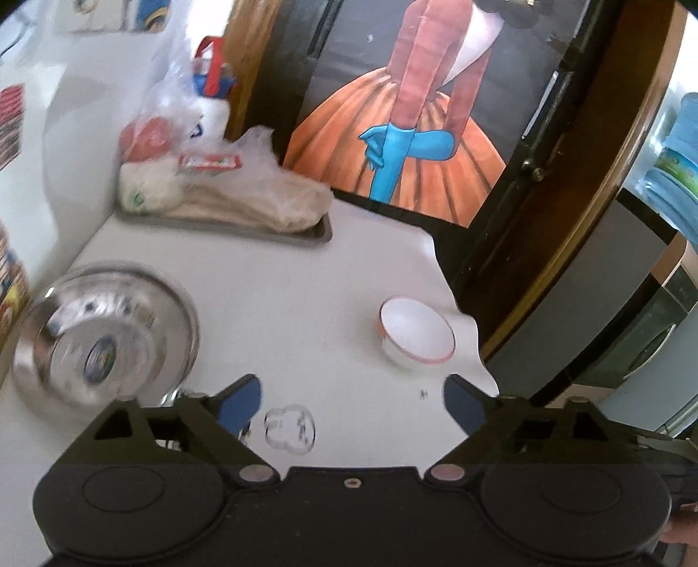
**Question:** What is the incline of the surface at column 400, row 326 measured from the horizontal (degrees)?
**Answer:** 34°

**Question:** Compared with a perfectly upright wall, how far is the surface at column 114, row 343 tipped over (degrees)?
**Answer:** 88°

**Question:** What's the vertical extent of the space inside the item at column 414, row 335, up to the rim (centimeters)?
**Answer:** 2 centimetres

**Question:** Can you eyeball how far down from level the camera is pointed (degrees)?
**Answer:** 36°

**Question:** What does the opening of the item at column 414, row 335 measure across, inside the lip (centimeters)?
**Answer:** 8 centimetres

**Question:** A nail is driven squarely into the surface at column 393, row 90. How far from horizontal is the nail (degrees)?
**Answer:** 0°

